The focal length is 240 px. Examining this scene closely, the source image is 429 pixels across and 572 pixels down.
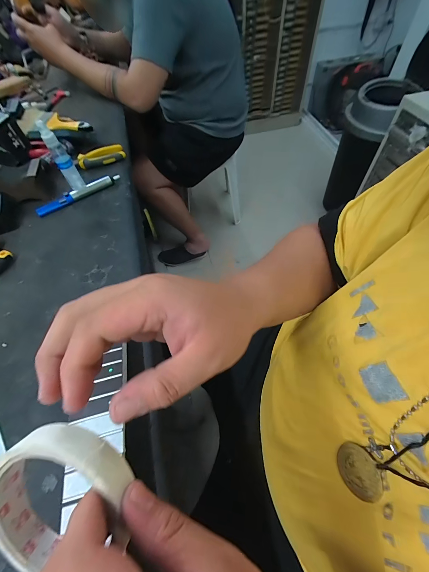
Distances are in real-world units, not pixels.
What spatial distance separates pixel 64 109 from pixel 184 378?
3.388 ft

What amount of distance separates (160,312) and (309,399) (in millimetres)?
232

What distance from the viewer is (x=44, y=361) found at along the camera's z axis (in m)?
0.146

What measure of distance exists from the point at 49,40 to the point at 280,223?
4.757 ft

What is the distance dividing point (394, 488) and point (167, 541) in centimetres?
19.1

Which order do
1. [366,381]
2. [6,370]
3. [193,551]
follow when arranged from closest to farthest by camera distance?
[193,551]
[366,381]
[6,370]

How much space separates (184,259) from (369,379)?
3.902 feet

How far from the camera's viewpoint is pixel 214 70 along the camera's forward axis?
3.008 ft

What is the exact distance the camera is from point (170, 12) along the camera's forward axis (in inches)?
27.19

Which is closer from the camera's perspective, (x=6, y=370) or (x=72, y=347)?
(x=72, y=347)

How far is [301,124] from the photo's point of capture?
2112 millimetres

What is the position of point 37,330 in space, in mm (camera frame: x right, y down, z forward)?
(-261, 65, 360)

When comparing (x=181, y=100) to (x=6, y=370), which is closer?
(x=6, y=370)

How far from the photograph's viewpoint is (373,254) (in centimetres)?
25.5

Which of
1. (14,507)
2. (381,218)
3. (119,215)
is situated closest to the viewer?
(14,507)

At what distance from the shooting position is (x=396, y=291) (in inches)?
8.36

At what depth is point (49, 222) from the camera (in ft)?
1.585

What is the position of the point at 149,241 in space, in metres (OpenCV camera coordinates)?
(-0.357, -0.243, 1.335)

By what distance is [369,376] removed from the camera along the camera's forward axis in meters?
0.218

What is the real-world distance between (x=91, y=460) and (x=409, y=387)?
229 millimetres

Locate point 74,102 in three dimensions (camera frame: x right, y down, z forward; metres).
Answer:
(-0.451, -0.588, 0.784)

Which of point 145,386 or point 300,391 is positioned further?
point 300,391

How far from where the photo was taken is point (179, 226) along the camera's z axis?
1227 mm
